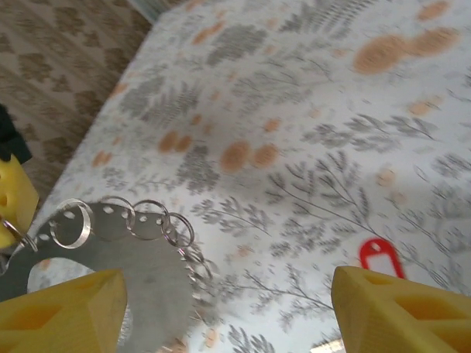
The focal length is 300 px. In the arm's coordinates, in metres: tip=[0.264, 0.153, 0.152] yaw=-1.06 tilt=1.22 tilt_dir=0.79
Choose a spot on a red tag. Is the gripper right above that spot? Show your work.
Red tag: at (379, 256)
Going straight down, the gripper lands at: (369, 341)
Error right in the image ≈ 0.022 m
Error up in the image ≈ 0.047 m
Image right, in the arm's axes = (cos(yaw), sin(yaw)) = (cos(-1.06), sin(-1.06)) = (0.489, -0.872)
Image up, in the arm's axes = (-sin(yaw), cos(yaw)) = (0.872, 0.489)
Move = error right × image right + error up × image up = 0.022 × (0.489, -0.872) + 0.047 × (0.872, 0.489) = (0.052, 0.004) m
Goal = tip + move = (0.264, 0.153) + (0.052, 0.004) = (0.316, 0.157) m
Distance to move = √(0.052² + 0.004²) = 0.052 m
Lined up (within 0.02 m)? 0.052 ≥ 0.02, so no
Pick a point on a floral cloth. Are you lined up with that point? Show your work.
Floral cloth: at (293, 114)
Going straight down, the gripper lands at: (369, 341)
Error right in the image ≈ -0.012 m
Error up in the image ≈ 0.207 m
Image right, in the arm's axes = (cos(yaw), sin(yaw)) = (cos(-1.06), sin(-1.06)) = (0.489, -0.872)
Image up, in the arm's axes = (-sin(yaw), cos(yaw)) = (0.872, 0.489)
Move = error right × image right + error up × image up = -0.012 × (0.489, -0.872) + 0.207 × (0.872, 0.489) = (0.175, 0.112) m
Goal = tip + move = (0.264, 0.153) + (0.175, 0.112) = (0.439, 0.265) m
Distance to move = √(0.175² + 0.112²) = 0.208 m
Lined up (within 0.02 m)? 0.208 ≥ 0.02, so no
